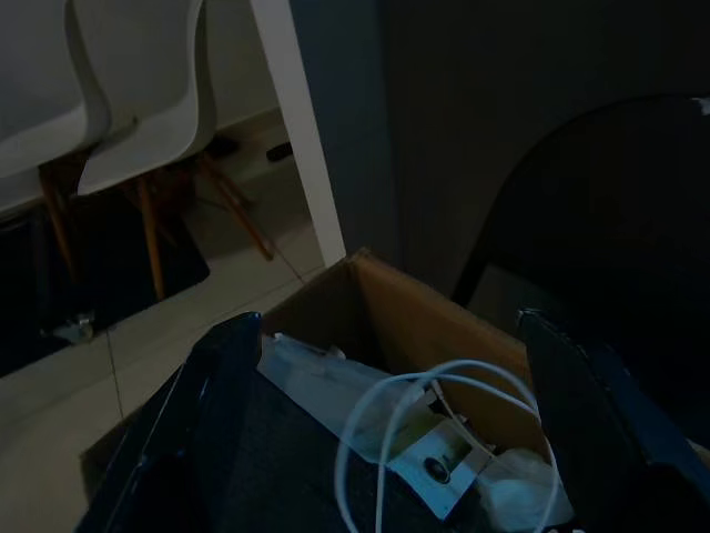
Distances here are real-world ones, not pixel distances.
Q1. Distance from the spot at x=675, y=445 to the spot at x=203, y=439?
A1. approx. 0.071m

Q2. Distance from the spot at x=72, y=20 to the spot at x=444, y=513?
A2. approx. 1.268m

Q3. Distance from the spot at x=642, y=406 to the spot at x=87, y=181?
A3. approx. 1.266m

